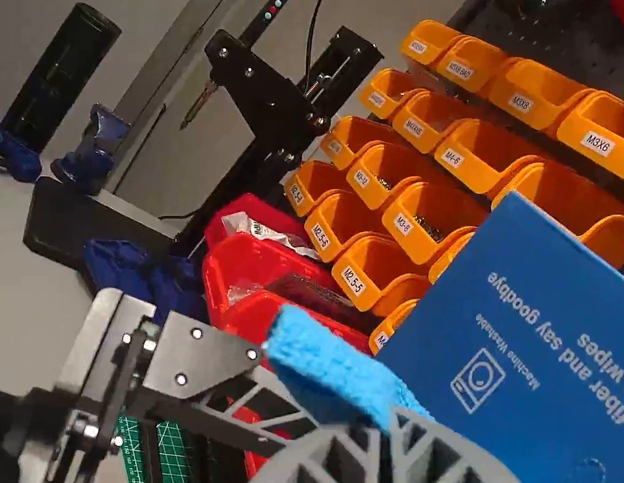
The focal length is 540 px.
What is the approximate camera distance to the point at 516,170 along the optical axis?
1.386ft

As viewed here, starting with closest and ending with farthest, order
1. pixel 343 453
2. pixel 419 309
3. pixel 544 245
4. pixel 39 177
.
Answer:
pixel 343 453 → pixel 544 245 → pixel 419 309 → pixel 39 177

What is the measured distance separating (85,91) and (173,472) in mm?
2033

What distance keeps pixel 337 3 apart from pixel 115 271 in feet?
3.73

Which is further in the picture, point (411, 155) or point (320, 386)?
point (411, 155)

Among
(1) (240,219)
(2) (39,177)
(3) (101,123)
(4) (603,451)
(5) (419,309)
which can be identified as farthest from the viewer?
(3) (101,123)

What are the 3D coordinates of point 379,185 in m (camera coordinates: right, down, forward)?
(0.067, -0.059, 0.551)

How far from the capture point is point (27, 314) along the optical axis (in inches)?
18.47

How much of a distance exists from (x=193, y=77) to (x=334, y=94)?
5.667 feet

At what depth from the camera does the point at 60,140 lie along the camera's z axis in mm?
2204

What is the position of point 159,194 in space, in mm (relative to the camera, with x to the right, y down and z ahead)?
(-521, -163, 1867)

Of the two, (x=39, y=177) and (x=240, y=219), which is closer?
(x=240, y=219)

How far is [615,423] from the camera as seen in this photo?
12.2cm

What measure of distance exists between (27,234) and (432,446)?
1.813 feet

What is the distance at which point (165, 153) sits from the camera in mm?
2020

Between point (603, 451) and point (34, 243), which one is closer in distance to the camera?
point (603, 451)

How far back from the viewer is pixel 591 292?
0.471ft

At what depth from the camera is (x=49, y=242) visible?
22.03 inches

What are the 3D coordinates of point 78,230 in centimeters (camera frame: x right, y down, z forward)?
(-26.3, -1.4, 61.5)

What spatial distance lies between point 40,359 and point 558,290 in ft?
1.37

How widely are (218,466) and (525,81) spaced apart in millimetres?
439

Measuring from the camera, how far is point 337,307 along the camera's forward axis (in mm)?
476

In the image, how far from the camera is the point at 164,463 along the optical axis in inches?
16.81
